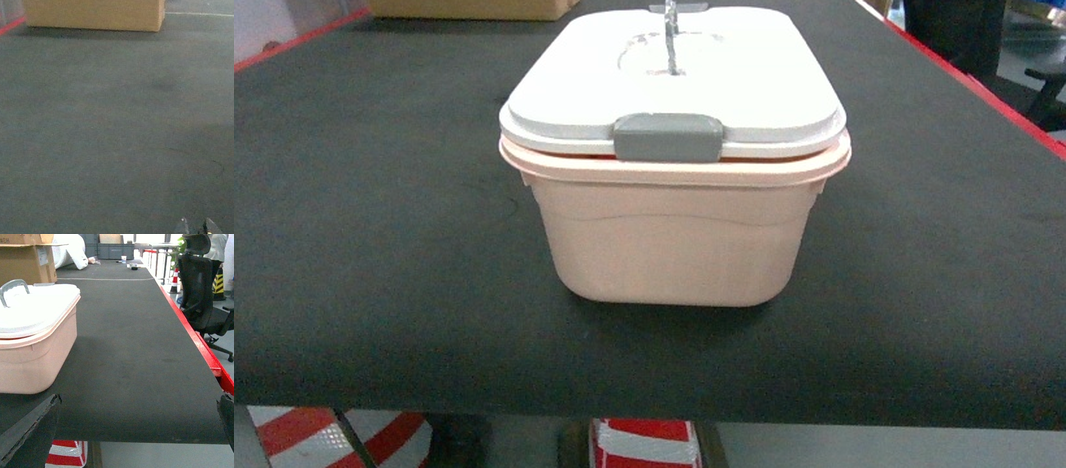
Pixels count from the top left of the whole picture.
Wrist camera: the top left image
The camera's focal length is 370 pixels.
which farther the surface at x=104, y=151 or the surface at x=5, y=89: surface at x=5, y=89
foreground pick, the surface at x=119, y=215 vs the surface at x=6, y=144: surface at x=119, y=215
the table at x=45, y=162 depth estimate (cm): 55
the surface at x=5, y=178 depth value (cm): 52
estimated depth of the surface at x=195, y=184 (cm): 48
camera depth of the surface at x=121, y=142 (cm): 60
